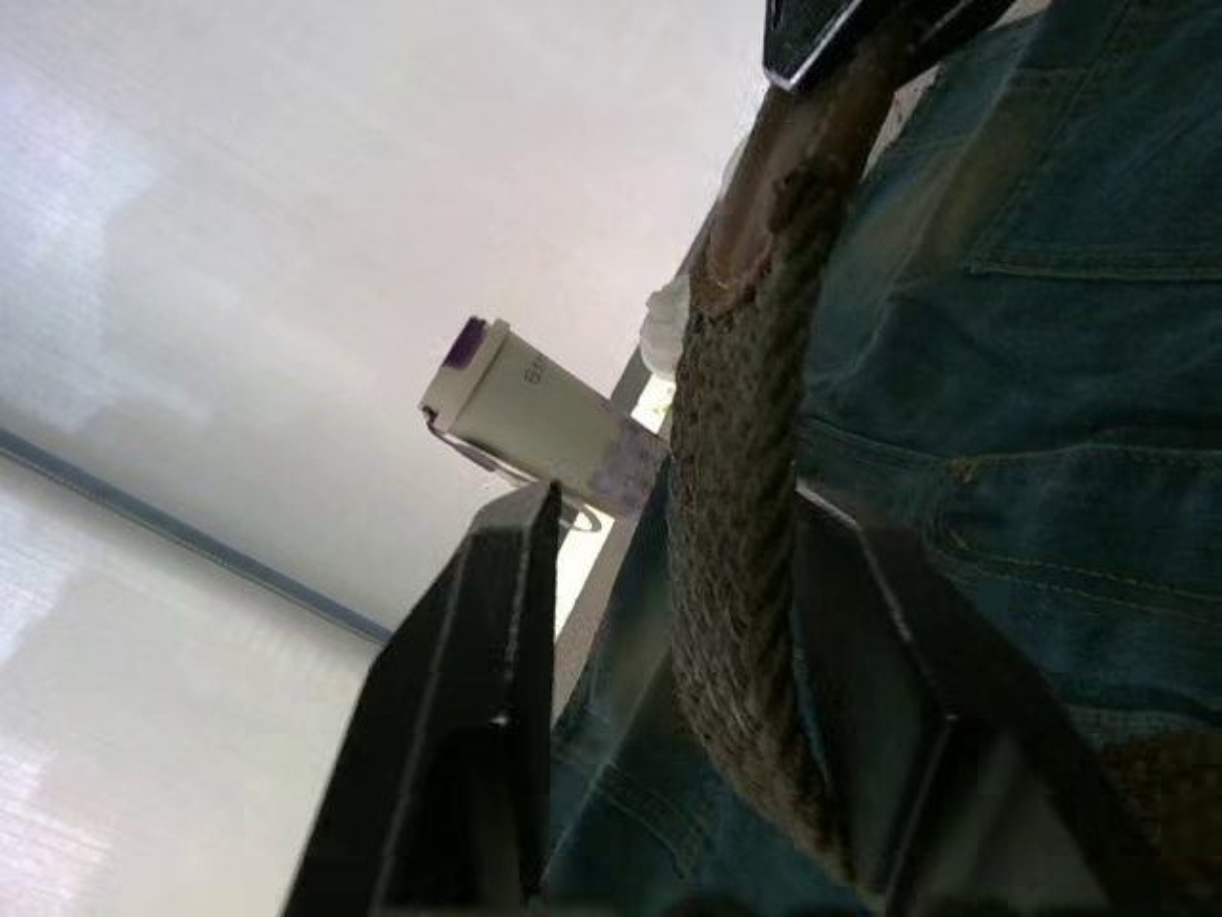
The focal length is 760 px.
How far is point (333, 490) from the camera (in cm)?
75.4
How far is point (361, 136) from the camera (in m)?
0.832
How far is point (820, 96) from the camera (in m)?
0.078
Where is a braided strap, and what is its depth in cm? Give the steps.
Location: (743, 516)
Edge pixels: (747, 799), (816, 90)
Size in the image = √((816 - 747)² + (799 - 90)²) = 712 px
Real size ≈ 7.7 cm
Distance = focal length · real size / size in the image = 760 · 7.7 / 712 = 8.2 cm
